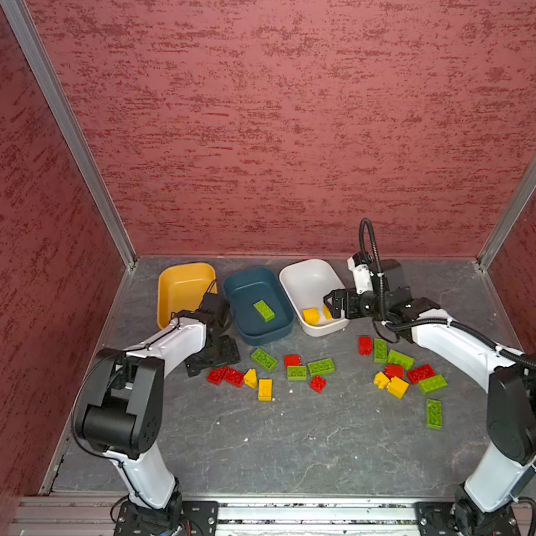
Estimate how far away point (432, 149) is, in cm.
96.7
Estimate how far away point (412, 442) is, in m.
0.867
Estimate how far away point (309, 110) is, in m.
0.886
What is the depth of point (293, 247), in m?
1.246
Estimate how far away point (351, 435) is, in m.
0.869
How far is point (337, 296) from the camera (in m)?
0.828
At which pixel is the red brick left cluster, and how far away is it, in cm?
(234, 378), 94.6 cm
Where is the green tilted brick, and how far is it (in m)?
(259, 355), 0.985 m
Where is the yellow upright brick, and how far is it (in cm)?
(265, 386), 94.0 cm
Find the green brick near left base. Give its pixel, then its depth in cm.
(268, 315), 107.3 cm
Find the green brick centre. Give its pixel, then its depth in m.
(325, 366), 0.965 m
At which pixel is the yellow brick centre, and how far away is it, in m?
(311, 316), 1.056 m
